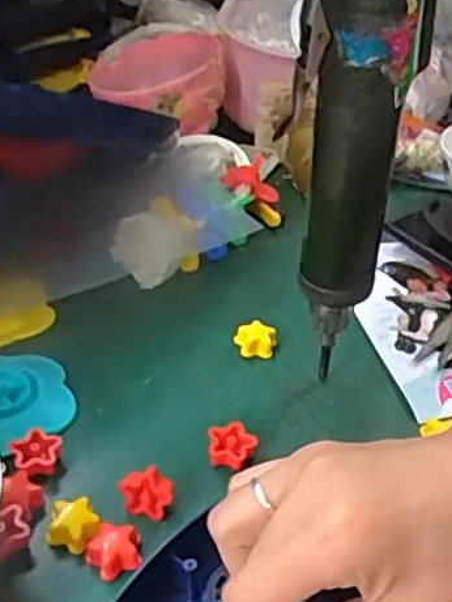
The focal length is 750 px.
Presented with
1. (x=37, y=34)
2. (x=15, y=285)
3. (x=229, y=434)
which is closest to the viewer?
(x=229, y=434)

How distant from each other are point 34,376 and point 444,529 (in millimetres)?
272

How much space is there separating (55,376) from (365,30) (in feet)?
0.84

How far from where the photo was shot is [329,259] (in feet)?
1.29

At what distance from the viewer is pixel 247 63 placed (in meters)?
0.67

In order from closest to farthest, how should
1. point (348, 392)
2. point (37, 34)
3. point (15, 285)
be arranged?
point (348, 392) → point (15, 285) → point (37, 34)

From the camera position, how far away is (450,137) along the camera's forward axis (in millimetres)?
645

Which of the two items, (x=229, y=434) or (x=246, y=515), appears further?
(x=229, y=434)

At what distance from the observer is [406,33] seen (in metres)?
0.33

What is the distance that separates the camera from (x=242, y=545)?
0.27 metres

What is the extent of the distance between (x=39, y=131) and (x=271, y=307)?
0.628 feet

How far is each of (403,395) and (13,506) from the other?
23.1 cm

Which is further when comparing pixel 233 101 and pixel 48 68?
pixel 48 68

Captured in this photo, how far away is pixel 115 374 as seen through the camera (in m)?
0.46

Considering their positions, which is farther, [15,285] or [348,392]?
[15,285]

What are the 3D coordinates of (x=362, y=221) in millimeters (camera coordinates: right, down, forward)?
(70, -40, 384)

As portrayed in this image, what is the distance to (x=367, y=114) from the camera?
34.3 cm

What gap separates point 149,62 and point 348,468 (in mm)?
585

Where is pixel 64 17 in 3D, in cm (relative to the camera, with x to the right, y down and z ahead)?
(-15.8, -27.8, 76.5)

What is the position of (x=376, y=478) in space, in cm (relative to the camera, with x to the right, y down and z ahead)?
(5.2, 6.1, 25.4)

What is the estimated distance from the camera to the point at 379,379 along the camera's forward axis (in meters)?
0.47

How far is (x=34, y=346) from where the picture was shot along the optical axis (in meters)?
0.46

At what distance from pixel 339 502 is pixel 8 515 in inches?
7.45
